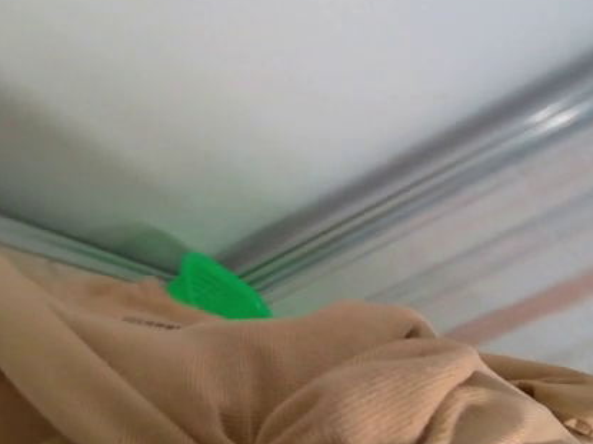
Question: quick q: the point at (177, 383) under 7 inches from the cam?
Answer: Yes.

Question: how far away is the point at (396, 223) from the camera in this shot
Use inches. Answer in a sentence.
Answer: Seen from the camera, the point at (396, 223) lies at a depth of 37.7 inches.

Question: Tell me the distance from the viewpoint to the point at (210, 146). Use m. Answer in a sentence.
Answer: In camera coordinates, the point at (210, 146) has a depth of 0.774 meters.

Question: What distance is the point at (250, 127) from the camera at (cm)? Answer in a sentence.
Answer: The distance from the camera to the point at (250, 127) is 77.1 centimeters.

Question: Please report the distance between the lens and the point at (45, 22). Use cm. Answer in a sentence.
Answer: The estimated depth of the point at (45, 22) from the camera is 52.4 centimeters.

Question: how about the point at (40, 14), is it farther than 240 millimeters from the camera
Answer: Yes.

